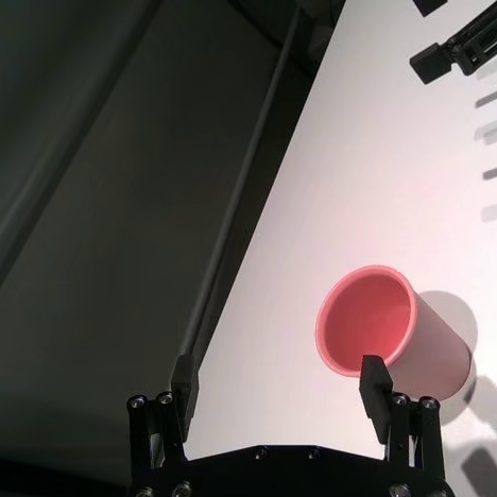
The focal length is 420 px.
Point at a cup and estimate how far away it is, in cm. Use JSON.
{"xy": [373, 313], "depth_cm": 26.9}
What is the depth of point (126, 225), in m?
0.916
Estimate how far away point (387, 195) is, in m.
0.391
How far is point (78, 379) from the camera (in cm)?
80.0
